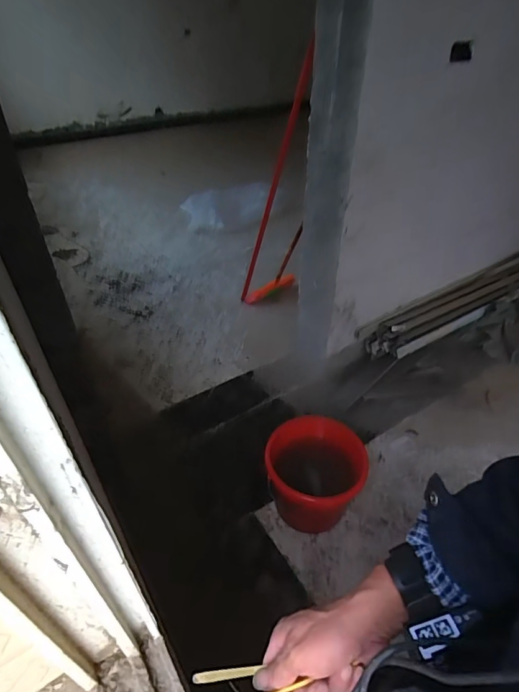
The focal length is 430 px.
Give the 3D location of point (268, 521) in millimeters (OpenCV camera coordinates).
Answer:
(29, 540, 1302)

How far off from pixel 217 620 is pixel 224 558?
5.85 inches

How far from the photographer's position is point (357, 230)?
1.535 meters

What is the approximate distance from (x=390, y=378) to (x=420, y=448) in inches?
12.60

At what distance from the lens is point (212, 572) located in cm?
117.3

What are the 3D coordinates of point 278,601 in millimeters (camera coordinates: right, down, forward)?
(53, 707, 1166)

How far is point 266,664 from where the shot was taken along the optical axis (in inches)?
15.85

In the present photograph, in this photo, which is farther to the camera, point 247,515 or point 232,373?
point 232,373

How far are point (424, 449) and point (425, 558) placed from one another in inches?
49.61

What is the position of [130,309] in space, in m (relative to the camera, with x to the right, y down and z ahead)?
(-0.636, -0.180, 2.101)

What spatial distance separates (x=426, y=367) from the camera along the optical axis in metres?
1.789

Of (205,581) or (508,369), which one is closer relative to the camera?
(205,581)

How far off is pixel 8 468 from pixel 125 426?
1.236 m

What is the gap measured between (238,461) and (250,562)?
363 millimetres

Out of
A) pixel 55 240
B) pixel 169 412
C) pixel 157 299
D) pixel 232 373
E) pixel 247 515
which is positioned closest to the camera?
pixel 247 515

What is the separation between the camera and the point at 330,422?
4.285ft

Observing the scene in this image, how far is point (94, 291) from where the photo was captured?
7.324 ft

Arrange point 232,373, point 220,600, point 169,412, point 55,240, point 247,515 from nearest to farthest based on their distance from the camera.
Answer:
1. point 220,600
2. point 247,515
3. point 169,412
4. point 232,373
5. point 55,240

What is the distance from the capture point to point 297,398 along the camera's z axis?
5.520 ft

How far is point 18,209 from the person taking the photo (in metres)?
0.909

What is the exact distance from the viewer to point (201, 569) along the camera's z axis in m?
1.172

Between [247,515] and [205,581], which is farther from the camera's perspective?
[247,515]

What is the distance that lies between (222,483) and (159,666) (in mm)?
995
